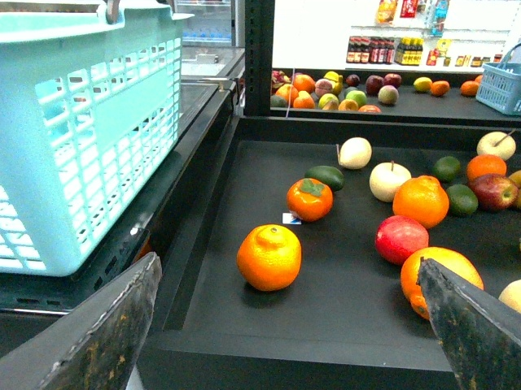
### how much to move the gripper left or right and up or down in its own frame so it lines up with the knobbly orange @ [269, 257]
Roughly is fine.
Right by 1 centimeter, down by 24 centimeters.

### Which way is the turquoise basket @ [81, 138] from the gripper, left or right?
Left.

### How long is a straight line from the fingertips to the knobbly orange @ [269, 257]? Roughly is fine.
37 centimeters.

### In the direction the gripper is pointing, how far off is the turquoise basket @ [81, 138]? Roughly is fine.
18 centimeters.

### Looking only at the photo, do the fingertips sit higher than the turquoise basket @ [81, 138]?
No.

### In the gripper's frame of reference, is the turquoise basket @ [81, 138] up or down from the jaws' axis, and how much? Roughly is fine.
Down by 2 centimeters.

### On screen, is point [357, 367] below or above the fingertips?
Point [357, 367] appears below the fingertips in the photo.

